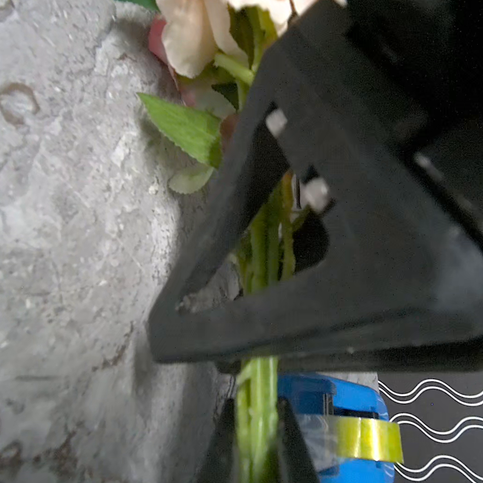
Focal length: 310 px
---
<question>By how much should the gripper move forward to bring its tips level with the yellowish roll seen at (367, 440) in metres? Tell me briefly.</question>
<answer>Around 0.046 m to go.</answer>
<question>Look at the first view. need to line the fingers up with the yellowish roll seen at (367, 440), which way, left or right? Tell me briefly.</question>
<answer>Right, as far as I can tell.</answer>
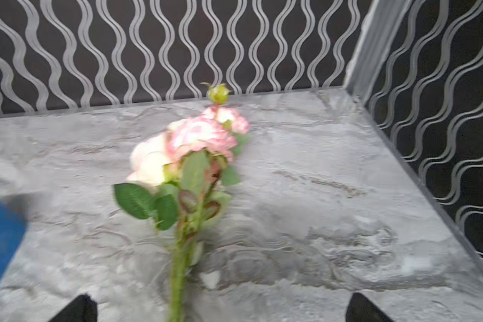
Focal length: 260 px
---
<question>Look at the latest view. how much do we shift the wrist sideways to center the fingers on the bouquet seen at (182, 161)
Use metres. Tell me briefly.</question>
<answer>Just about 0.046 m to the left.</answer>
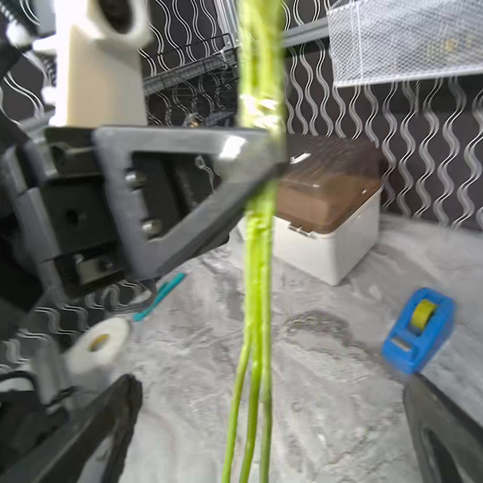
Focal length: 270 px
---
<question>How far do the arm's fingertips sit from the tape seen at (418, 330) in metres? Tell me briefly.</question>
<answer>Roughly 0.373 m.</answer>
